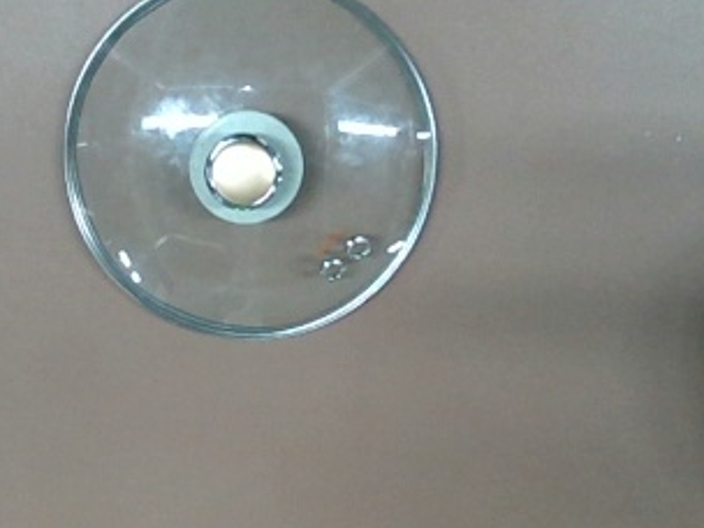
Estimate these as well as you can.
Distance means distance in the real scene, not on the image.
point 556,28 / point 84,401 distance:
39.8 centimetres
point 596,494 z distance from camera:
64.7 centimetres
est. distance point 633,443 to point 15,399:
42.6 centimetres
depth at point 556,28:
57.5 centimetres
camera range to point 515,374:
62.5 centimetres
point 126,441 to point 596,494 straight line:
32.7 centimetres
